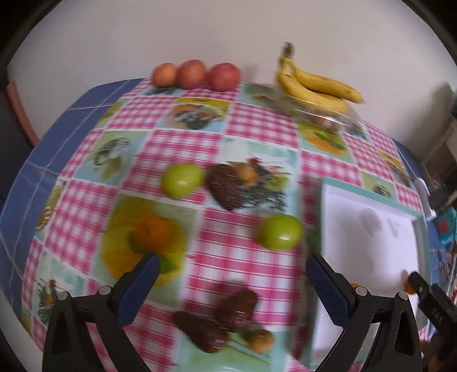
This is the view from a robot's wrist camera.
Suppose the lens faces south horizontally: is the orange at (153, 235) more to the west or east of the image centre?
a: east b: west
-> a
If a torch held at the camera lights two identical objects, which ends up lit more strongly, the dark brown fruit at (203, 332) or the green apple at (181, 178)?
a: the green apple b: the dark brown fruit
-> b
If y increases upward from the bottom of the image, is the y of the dark brown fruit at (203, 332) minus the y of the green apple positive or negative?
a: negative b: positive
-> a
To stretch a string straight from the camera to one object, which needs the shorter string, the dark brown fruit at (203, 332) or the green apple?
a: the green apple b: the dark brown fruit
-> b
